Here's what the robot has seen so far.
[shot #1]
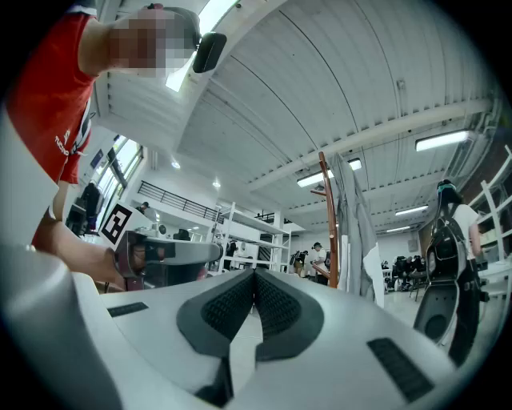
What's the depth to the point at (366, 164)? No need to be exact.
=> Around 1.8 meters.
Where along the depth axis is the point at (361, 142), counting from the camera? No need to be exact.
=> Around 1.4 meters.
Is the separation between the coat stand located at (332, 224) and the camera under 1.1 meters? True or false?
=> True.
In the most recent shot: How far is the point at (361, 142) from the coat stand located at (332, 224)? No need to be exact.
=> Around 1.8 meters.
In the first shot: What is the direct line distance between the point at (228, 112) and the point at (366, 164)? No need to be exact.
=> Around 2.6 meters.
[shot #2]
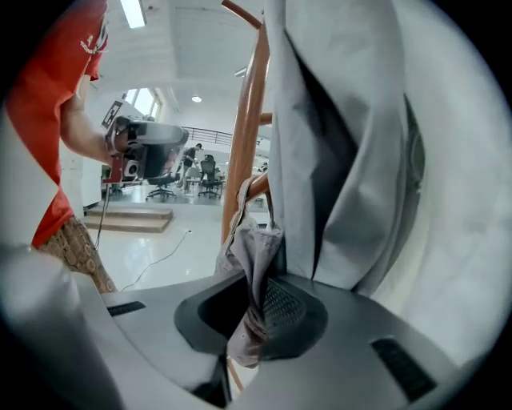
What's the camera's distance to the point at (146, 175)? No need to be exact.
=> Around 0.2 meters.
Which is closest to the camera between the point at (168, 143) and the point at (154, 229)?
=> The point at (168, 143).
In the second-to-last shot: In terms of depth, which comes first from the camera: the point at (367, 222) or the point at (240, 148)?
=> The point at (367, 222).
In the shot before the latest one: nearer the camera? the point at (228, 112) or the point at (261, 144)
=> The point at (228, 112).
